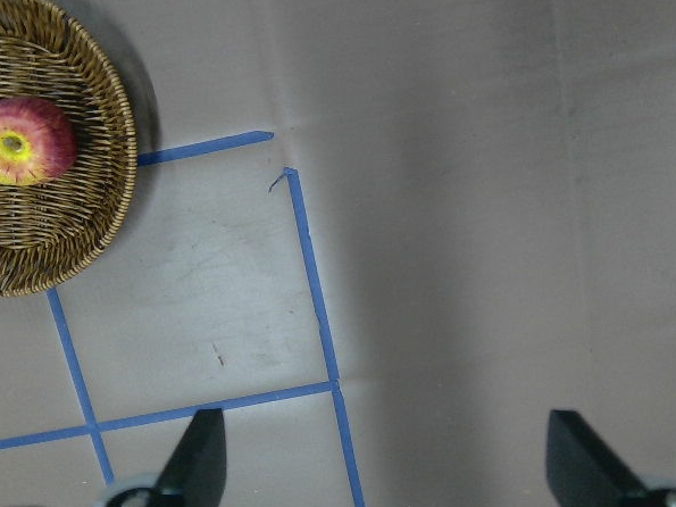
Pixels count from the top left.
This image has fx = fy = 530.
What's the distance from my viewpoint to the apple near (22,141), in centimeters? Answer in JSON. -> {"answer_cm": 38.9}
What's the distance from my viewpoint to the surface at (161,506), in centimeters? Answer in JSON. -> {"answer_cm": 10.1}
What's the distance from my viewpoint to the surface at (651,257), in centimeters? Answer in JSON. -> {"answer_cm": 47.0}
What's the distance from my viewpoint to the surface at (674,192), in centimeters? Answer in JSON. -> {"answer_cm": 45.7}
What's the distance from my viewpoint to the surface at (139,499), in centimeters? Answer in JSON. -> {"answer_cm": 10.1}
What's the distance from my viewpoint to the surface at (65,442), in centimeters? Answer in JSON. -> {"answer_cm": 51.5}
